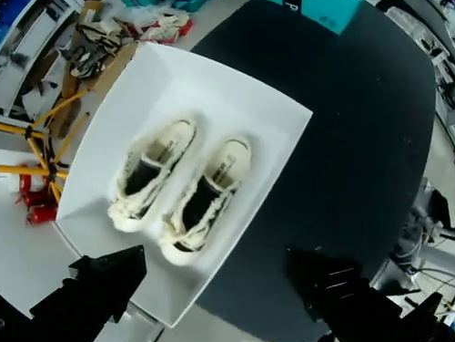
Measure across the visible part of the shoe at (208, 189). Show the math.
Real span: about 25.4 cm
Endpoints: (168, 259), (240, 137)
Span in the image = sqrt((240 - 168)^2 + (259 - 137)^2) = 142 px
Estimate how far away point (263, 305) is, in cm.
34.9
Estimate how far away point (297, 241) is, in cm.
34.2
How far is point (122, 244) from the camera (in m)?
0.356
